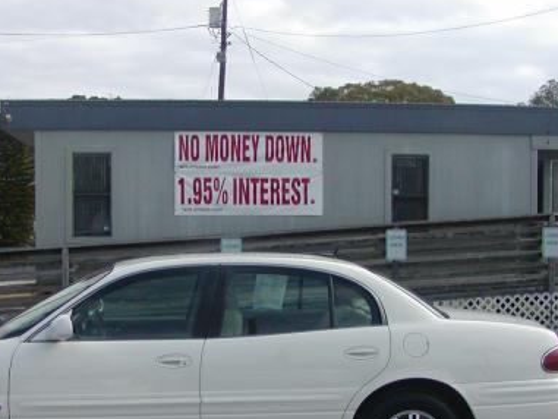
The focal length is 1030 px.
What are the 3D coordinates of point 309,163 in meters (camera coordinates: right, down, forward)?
(0.47, -0.71, 15.98)

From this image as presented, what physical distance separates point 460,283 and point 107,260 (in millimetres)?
4939

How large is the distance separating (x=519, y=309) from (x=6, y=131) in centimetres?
798

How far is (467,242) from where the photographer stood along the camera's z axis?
14.5 meters

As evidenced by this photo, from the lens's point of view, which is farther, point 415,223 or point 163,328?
point 415,223

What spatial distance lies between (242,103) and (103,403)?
32.2 ft

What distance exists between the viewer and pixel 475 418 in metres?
6.49

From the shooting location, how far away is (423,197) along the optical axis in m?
16.5

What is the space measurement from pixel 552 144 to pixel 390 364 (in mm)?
11014

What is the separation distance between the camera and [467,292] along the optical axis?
14450 mm

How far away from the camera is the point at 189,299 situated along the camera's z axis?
650 centimetres

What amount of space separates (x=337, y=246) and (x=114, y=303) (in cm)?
812

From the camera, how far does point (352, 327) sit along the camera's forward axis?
6.50 m

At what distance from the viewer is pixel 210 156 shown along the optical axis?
51.5 feet

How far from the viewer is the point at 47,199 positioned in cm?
1549

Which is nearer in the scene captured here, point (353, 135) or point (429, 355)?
point (429, 355)

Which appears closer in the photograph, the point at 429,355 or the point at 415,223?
the point at 429,355

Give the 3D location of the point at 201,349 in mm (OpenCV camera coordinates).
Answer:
(-479, 864, 6318)

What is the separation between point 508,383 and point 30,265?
9187mm

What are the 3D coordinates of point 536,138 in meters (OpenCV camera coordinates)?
(4.06, -1.11, 16.60)

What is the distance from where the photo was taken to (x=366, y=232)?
14.5 meters
